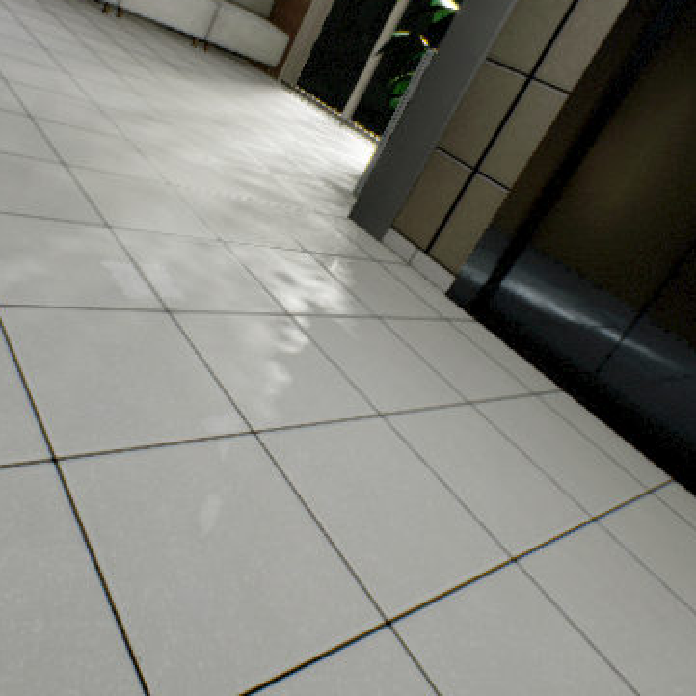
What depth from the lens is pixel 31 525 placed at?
1.04 m

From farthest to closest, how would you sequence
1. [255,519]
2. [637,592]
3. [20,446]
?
1. [637,592]
2. [255,519]
3. [20,446]

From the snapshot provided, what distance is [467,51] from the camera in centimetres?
309

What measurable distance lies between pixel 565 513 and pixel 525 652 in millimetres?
641

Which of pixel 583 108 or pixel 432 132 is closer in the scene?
pixel 583 108

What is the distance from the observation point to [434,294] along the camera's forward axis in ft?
10.4

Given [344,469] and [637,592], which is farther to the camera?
[637,592]

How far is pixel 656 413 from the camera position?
2.80 m

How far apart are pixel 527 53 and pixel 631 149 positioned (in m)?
0.67

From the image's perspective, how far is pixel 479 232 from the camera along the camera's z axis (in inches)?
123

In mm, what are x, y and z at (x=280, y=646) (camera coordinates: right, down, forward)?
(-123, 489, 1127)

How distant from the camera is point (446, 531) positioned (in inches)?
64.1

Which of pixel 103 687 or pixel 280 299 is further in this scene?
pixel 280 299

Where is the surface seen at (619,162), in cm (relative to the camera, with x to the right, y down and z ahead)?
(119, -84, 281)

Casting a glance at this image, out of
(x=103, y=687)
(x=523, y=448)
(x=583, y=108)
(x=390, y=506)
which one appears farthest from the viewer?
(x=583, y=108)

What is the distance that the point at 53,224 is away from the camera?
6.10 ft

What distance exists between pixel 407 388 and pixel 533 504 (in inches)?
19.5

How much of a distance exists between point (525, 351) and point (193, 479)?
2079 mm

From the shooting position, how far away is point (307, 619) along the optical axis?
1200 mm

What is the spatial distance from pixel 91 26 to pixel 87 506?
5.53m

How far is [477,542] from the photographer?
5.44 feet

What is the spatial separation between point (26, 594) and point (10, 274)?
91 cm

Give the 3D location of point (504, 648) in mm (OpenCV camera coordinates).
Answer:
(300, 587, 1411)
